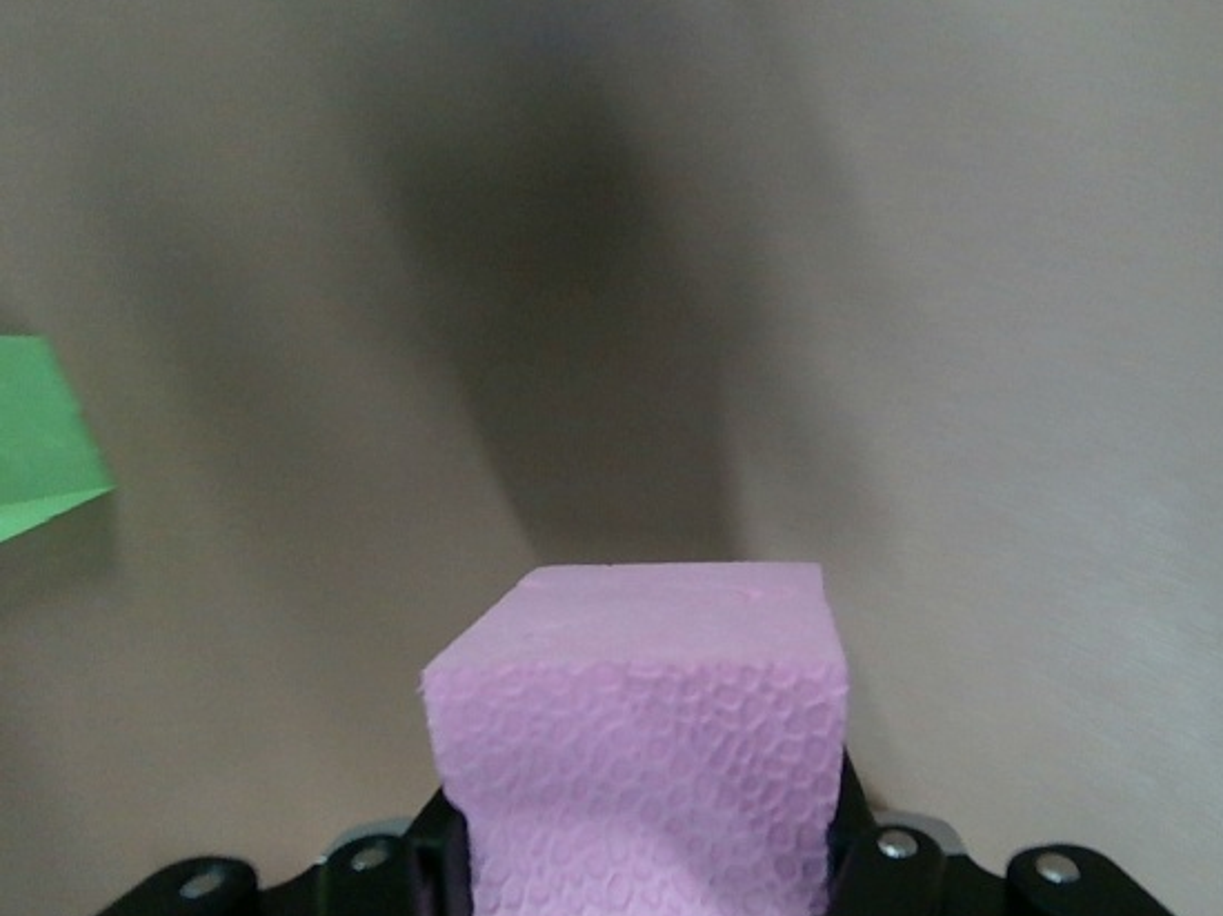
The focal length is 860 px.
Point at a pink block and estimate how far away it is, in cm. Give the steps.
Pixel: (639, 719)
Edge pixels: (441, 771), (837, 771)
Size in pixels = 837 - 441 = 396 px
Actual size ≈ 5.5 cm
Depth = focal length * actual size / size in pixels = 860 * 5.5 / 396 = 11.9 cm
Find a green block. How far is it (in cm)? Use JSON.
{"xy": [52, 468], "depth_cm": 28.5}
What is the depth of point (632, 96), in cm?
25.4
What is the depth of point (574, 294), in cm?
26.4
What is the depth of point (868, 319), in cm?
24.8
